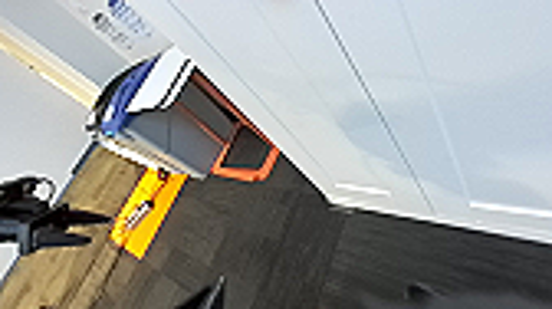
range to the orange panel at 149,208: 2022mm
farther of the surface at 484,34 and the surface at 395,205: The surface at 395,205
